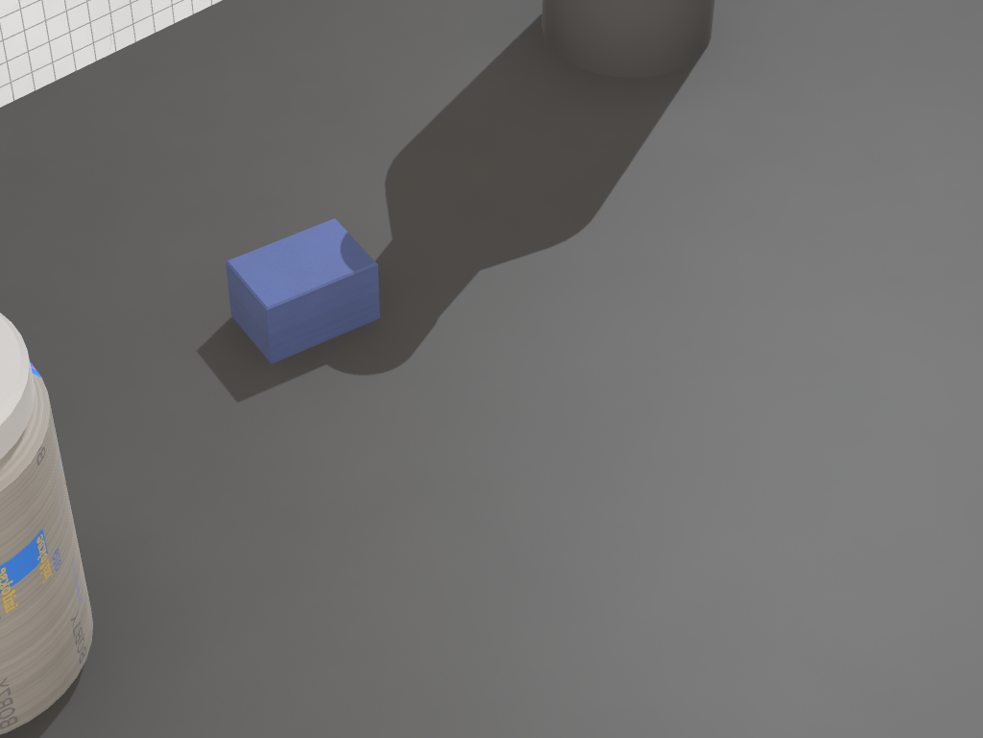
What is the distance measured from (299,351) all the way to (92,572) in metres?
0.123

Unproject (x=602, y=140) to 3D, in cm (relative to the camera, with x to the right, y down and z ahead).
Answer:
(4.6, -9.5, 84.6)

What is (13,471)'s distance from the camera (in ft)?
1.847

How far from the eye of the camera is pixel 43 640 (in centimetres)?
60.8

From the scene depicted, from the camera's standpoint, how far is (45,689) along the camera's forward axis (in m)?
0.620

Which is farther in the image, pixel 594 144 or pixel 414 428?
pixel 594 144

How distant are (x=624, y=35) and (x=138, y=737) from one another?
0.387 metres

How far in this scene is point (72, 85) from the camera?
2.857 ft

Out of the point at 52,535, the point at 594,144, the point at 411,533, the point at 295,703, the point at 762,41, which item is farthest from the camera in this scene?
the point at 762,41

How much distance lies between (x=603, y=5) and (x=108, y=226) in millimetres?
228

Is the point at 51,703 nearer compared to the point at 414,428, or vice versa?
the point at 51,703

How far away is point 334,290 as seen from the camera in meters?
0.741

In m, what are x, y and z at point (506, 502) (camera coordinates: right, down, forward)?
(0.005, 0.046, 0.698)

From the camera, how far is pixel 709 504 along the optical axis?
69.9 cm

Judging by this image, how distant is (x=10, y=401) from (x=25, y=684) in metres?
0.103

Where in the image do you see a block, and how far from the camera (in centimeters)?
(303, 290), 73.4 centimeters

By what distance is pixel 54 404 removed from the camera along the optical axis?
0.731m

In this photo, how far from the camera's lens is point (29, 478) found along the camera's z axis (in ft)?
1.867
